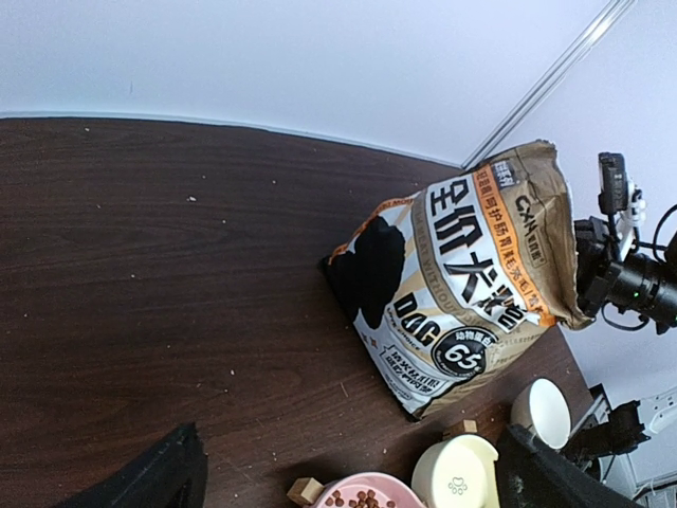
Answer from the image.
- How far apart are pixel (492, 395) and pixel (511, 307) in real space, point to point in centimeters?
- about 29 cm
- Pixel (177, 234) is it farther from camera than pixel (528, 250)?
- yep
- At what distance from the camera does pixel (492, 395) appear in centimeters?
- about 51 cm
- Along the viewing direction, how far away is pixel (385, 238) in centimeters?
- about 35 cm
